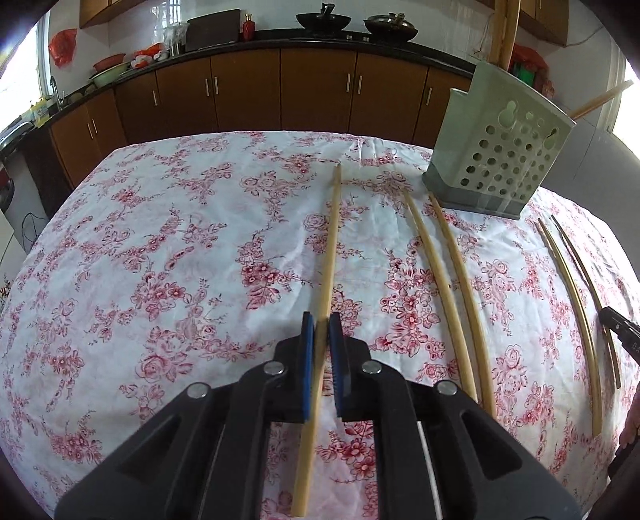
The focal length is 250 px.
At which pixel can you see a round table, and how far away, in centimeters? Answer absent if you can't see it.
<159, 239>, 15.9 centimetres
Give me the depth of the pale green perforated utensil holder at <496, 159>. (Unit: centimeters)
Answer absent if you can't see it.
About 16.1 centimetres.
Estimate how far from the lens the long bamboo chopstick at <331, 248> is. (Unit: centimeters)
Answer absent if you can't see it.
About 16.0 centimetres.
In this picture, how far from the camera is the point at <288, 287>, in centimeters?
About 14.3 centimetres.
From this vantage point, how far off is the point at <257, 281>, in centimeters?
About 14.4 centimetres.
